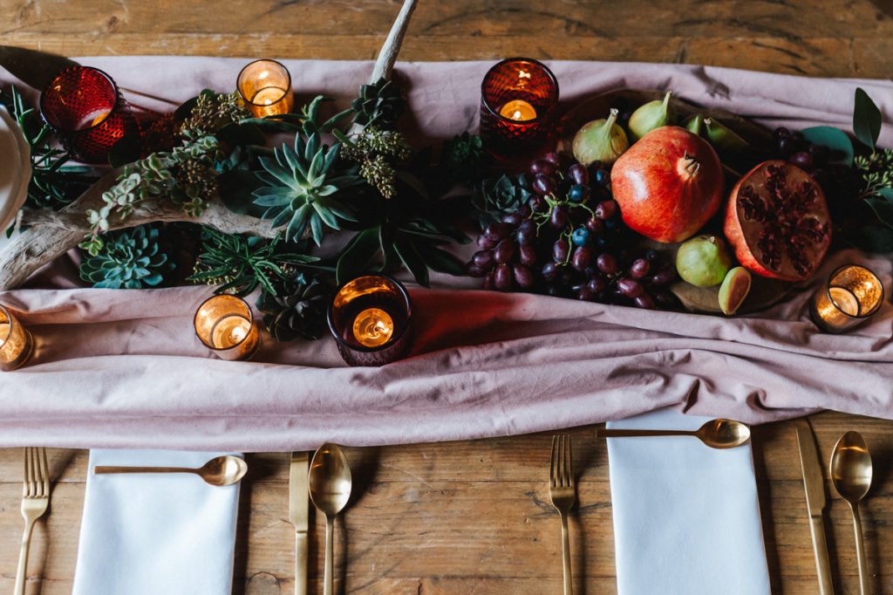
the gold spoon near (705, 434) tip-to-tip length: 0.131 metres
the gold teaspoon near (207, 471) longest visible dimension: 0.131 metres
the gold spoon near (705, 434) distance from the amber glass votive holder near (517, 107): 0.343 metres
width across the white cloth napkin near (154, 529): 0.128 metres
length (the fruit arrangement near (666, 209)): 0.324 metres
